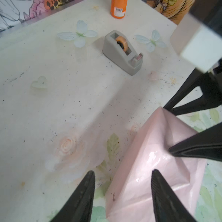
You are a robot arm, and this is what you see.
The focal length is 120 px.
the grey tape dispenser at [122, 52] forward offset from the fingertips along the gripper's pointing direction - 29.8cm.
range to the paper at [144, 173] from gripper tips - 5.2cm.
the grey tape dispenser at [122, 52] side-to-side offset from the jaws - Right 0.2cm.
